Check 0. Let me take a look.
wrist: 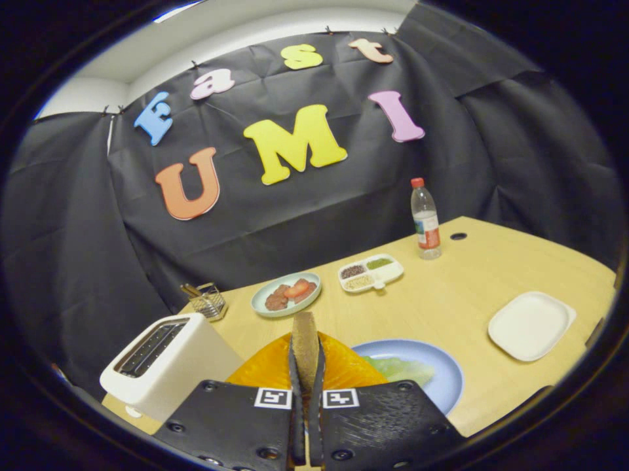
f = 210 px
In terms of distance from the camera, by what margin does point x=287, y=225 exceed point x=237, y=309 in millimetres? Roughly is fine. Looks like 243 mm.
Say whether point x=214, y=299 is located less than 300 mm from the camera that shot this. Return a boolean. False
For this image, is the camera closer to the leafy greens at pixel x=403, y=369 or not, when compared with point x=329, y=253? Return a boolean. True
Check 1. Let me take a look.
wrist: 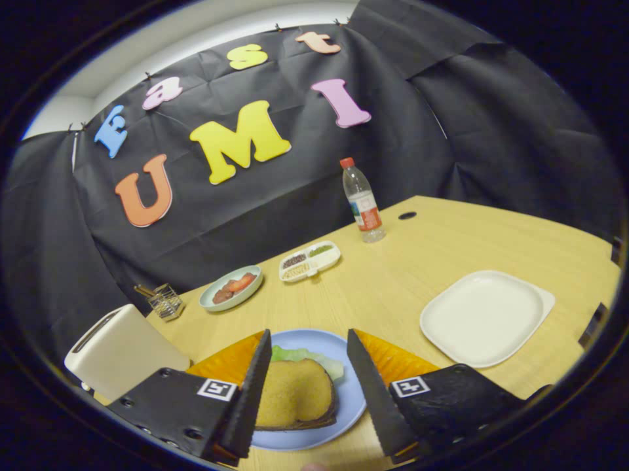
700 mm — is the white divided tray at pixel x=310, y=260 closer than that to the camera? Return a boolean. True
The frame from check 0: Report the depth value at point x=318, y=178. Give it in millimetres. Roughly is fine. 784 mm.
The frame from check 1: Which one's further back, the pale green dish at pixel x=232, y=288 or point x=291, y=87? The more distant is point x=291, y=87.
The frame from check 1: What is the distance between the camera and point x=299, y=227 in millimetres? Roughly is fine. That's 827 mm.
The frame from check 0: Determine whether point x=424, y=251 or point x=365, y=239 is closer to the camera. Point x=424, y=251, I think.
